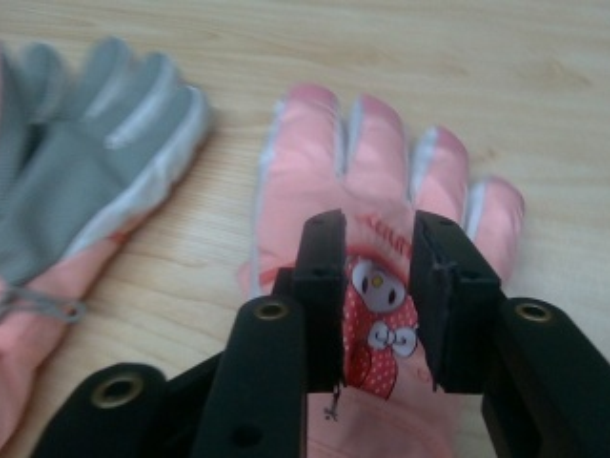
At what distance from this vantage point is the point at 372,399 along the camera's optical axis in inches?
4.89

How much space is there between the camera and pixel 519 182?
0.192 meters

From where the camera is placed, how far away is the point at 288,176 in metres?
0.158

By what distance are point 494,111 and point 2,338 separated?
9.52 inches

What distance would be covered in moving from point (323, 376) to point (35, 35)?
34.6cm

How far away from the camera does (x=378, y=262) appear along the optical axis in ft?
0.448

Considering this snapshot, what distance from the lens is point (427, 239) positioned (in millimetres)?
91

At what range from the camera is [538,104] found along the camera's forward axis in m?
0.215

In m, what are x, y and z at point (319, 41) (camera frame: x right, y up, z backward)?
(0.010, 0.121, -0.265)

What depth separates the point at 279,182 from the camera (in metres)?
0.159

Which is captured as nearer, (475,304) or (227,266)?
(475,304)

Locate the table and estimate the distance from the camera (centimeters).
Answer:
(601, 144), 19.6 centimeters

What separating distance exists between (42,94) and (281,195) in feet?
0.512

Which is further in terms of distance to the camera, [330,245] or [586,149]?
[586,149]

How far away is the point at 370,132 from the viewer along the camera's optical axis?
16.8 centimetres

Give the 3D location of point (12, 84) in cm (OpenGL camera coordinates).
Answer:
(-13.0, 6.4, -19.5)

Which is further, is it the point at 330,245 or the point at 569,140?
the point at 569,140

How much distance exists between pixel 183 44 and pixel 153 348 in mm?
202
